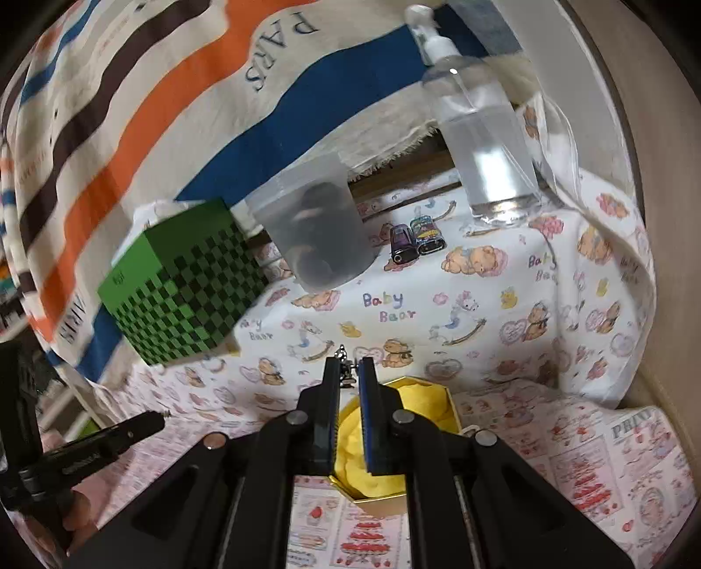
Who's farther from the camera here, the spot at x=555, y=216 or the spot at x=389, y=184?
=> spot at x=389, y=184
How far are the spot at x=334, y=176 and the spot at x=306, y=88 from each other? In cm, please. No need to be exact. Just the number.
=> 10
Estimate how far from the lens the spot at x=334, y=176 is. In cm, please. No need to be exact. Just the number.
=> 20
So how far away from us is the spot at x=306, y=88 in this picture? In cm, please. No need to be exact. Just the number.
=> 19
How much distance separates the camera from the spot at x=238, y=378? In cm, please. No need to be exact. Just the number.
=> 28
How far away from the viewer does the spot at x=376, y=250 sit? In cm, please. No need to be exact. Just the number.
=> 26
